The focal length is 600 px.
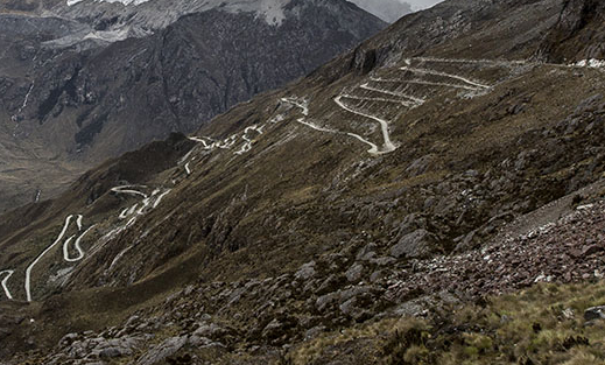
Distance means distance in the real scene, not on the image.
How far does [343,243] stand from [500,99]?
36646 mm

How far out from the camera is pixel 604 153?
43211mm

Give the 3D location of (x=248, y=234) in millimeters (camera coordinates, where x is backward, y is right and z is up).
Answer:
(-66778, -6334, -5607)

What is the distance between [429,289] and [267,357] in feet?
30.6

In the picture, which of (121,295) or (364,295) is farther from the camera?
(121,295)

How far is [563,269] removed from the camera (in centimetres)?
2743

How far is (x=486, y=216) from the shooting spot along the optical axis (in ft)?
140

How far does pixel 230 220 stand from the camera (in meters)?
78.6

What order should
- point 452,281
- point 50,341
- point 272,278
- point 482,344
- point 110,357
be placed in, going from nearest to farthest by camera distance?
point 482,344 < point 452,281 < point 110,357 < point 272,278 < point 50,341

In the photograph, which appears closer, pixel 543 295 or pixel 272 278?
pixel 543 295

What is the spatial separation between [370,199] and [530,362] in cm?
3634

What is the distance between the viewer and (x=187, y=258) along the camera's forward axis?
77.7 m

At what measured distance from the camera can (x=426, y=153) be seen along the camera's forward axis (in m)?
64.6

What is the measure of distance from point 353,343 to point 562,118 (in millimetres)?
36262

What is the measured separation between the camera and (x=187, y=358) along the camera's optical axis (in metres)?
35.3

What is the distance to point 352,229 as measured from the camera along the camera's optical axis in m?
51.3

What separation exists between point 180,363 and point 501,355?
20.5 m

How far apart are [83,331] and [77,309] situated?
30.6 feet

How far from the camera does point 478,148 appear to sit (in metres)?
56.7

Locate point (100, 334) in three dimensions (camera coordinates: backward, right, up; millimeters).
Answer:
(-54016, -18617, -13679)

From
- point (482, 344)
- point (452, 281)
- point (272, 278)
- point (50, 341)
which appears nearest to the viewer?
point (482, 344)

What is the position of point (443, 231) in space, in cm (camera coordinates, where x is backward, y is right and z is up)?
(-4320, 928, -312)

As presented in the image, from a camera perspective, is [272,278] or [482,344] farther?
[272,278]
